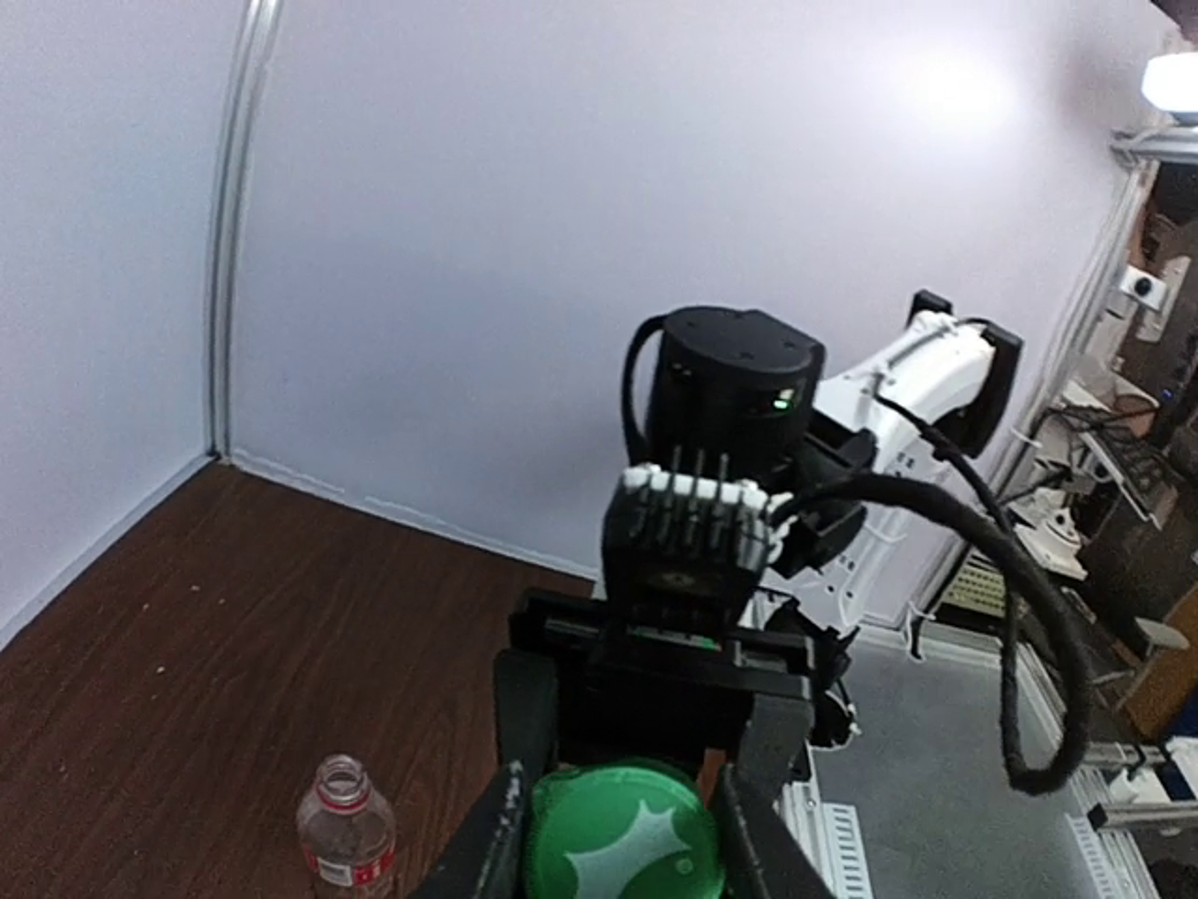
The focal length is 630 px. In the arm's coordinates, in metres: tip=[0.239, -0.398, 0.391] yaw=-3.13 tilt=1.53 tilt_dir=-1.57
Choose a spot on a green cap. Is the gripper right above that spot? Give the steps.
Green cap: pixel (622, 832)
Spot straight below the gripper: (622, 795)
Gap right in the image ~ -0.001 m
Gap up in the image ~ -0.011 m
Image right, in the arm's axes = (cos(yaw), sin(yaw)) = (cos(-3.13), sin(-3.13)) = (-1.000, -0.012)
Image up, in the arm's axes = (-sin(yaw), cos(yaw)) = (0.012, -1.000)
Move = gap right * image right + gap up * image up = -0.001 * (-1.000, -0.012) + (-0.011) * (0.012, -1.000) = (0.001, 0.011) m
Goal = tip + move = (0.239, -0.398) + (0.001, 0.011) = (0.240, -0.387) m
Length of the move = sqrt(0.001**2 + 0.011**2) = 0.011 m
Lined up (within 0.02 m)? 0.011 < 0.02, so yes
